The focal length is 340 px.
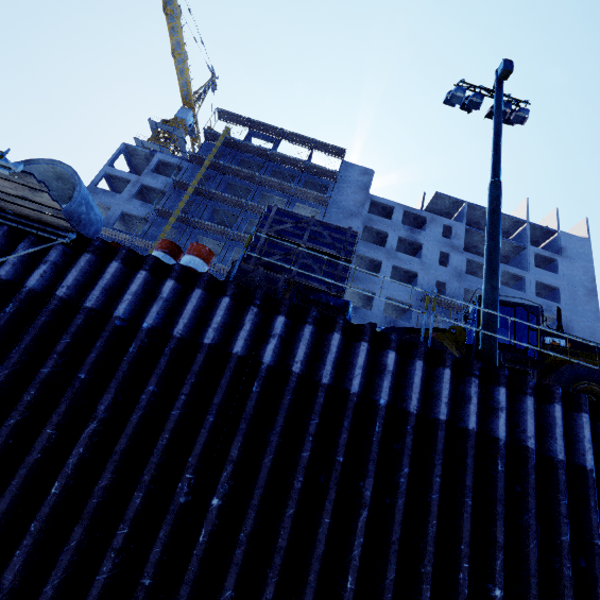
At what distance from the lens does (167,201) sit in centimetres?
3600

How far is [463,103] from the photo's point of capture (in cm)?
1282

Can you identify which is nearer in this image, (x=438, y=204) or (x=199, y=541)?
(x=199, y=541)

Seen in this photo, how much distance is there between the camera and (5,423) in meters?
4.66

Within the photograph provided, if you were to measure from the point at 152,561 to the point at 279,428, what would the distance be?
86.5 inches

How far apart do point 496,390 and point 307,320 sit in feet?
11.4

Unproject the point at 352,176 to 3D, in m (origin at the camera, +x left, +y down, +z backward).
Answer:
(-6.27, -14.77, -40.99)

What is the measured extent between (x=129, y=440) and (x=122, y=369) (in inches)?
41.0

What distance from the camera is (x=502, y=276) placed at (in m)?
39.3

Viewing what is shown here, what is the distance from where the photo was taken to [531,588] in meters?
4.52

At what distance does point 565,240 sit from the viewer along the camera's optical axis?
134 feet

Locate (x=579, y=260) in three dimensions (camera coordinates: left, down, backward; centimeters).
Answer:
(-3300, -463, -3965)

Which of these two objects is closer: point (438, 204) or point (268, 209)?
point (268, 209)

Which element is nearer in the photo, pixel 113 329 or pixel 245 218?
pixel 113 329

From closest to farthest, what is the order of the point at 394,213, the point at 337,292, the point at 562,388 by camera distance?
the point at 337,292
the point at 562,388
the point at 394,213

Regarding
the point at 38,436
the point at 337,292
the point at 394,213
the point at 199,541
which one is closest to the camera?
the point at 199,541

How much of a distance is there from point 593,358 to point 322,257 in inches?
344

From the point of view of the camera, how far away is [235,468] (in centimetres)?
478

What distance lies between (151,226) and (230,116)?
1751cm

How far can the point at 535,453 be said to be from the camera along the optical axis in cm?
540

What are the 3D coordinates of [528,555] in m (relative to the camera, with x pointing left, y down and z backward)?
(-3.25, 3.64, -4.70)

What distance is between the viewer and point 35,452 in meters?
4.55

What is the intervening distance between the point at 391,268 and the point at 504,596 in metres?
32.9
